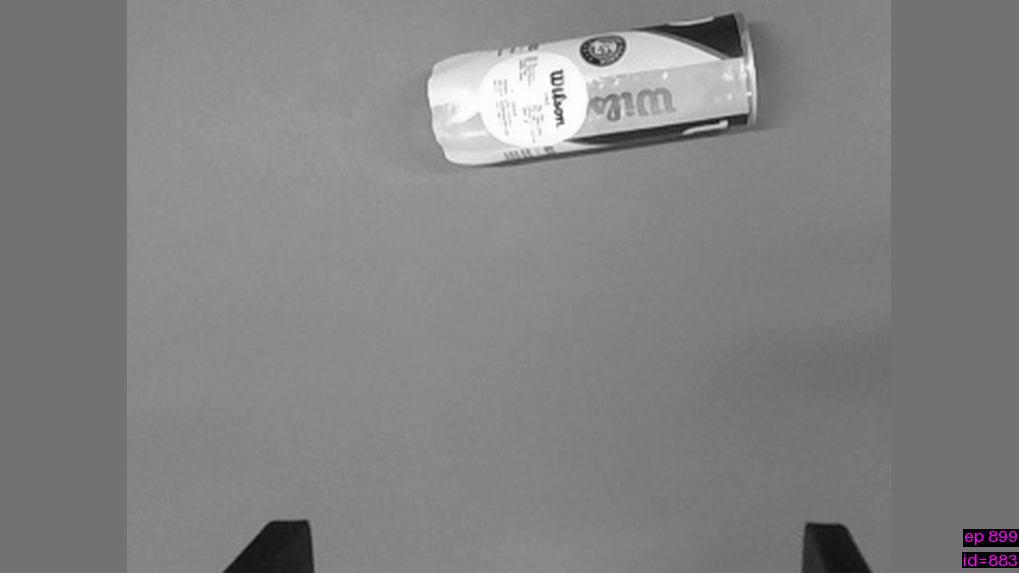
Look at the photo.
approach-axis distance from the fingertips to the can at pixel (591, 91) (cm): 37.7
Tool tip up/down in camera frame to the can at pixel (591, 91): up
